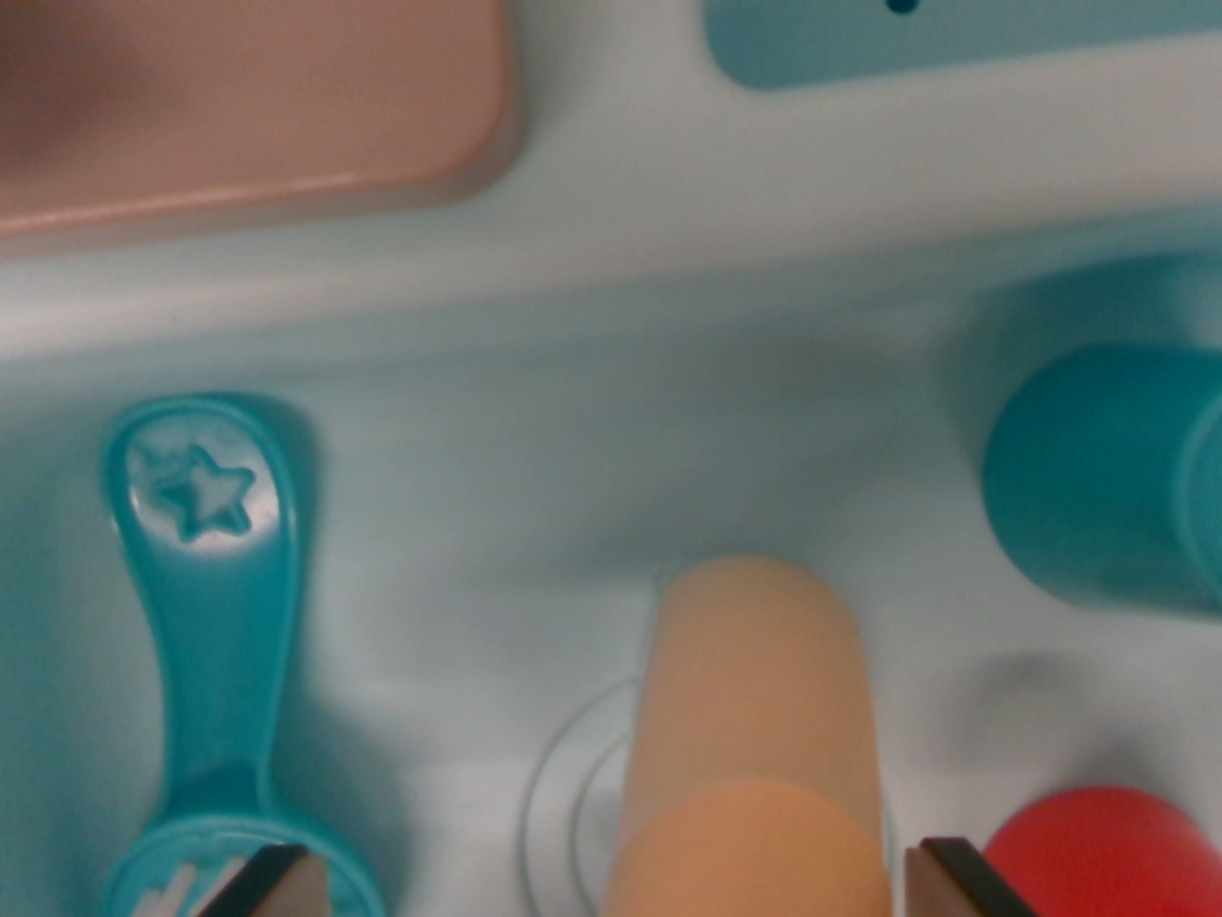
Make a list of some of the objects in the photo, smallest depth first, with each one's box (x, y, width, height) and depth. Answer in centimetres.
1. brown plastic tray: [0, 0, 521, 237], 10.4 cm
2. orange cylinder: [603, 556, 289, 361], 11.0 cm
3. teal cup: [981, 346, 241, 263], 14.5 cm
4. red round object: [985, 787, 237, 130], 16.5 cm
5. teal plastic spoon: [103, 397, 281, 520], 17.6 cm

